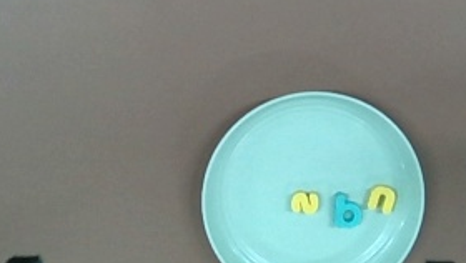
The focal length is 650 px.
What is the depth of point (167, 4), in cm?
57.2
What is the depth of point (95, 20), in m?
0.57
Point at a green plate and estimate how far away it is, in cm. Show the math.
Pixel: (278, 255)
Edges: (202, 199), (425, 199)
Size in the image = 425 - 202 = 223 px
True size ≈ 19.9 cm
Depth = focal length · true size / size in the image = 650 · 19.9 / 223 = 58.0 cm
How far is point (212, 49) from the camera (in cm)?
57.8
